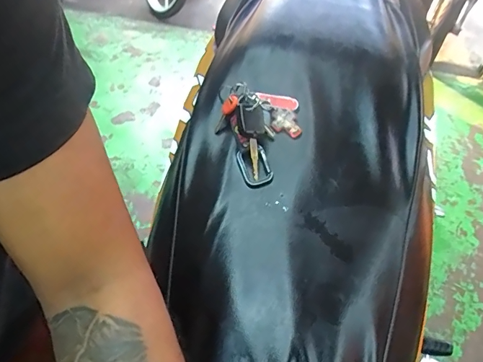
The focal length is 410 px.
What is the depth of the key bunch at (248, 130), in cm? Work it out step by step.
Edges: (246, 84), (247, 185)
True size ≈ 12.2 cm
Size in the image = √((247 - 246)² + (185 - 84)²) = 101 px
Distance from the camera = focal length · true size / size in the image = 410 · 12.2 / 101 = 49.5 cm
